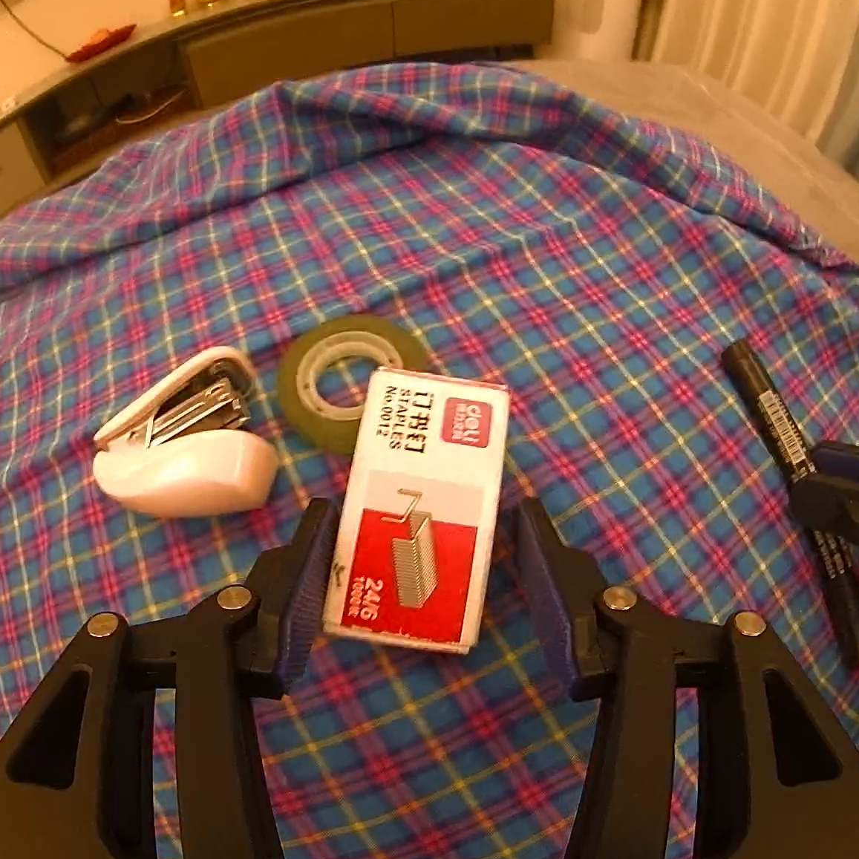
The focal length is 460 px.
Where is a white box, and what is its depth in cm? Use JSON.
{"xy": [409, 575], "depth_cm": 10.2}
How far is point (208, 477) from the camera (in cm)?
10.9
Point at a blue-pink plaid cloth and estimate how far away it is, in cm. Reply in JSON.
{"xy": [574, 253], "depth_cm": 18.2}
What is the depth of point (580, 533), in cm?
12.0
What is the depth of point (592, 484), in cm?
12.8
